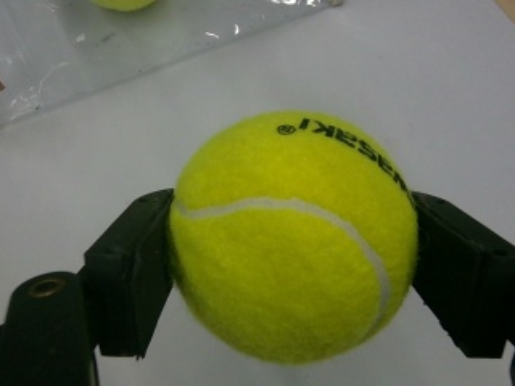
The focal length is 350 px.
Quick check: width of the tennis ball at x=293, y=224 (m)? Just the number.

0.057

